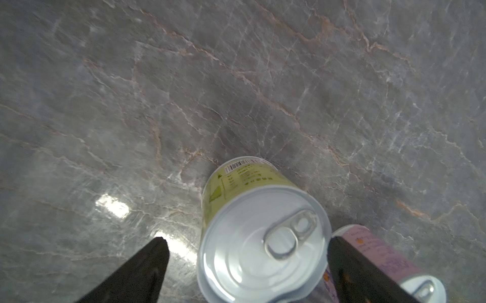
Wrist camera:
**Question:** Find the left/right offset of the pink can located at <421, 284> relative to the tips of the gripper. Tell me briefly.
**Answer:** 13.2 centimeters to the right.

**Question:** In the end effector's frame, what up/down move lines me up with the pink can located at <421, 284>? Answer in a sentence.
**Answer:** The gripper should go 5.5 centimeters down.

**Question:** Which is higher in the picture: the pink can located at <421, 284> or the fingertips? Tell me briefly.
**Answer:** In the picture, the fingertips appear higher than the pink can located at <421, 284>.

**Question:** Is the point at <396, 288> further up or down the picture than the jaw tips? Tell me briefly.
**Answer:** The point at <396, 288> is further down in the picture.

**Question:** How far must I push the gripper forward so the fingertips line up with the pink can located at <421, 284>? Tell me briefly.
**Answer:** Close to 0.8 centimeters.

